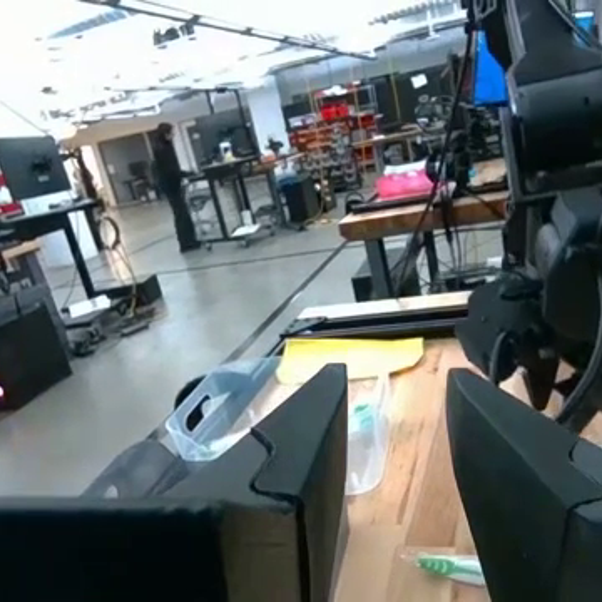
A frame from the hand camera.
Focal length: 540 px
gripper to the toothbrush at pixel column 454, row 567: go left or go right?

right

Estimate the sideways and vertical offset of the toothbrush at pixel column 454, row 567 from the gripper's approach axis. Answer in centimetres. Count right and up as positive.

6.2, -25.1

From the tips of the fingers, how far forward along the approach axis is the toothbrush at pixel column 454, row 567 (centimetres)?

20.1

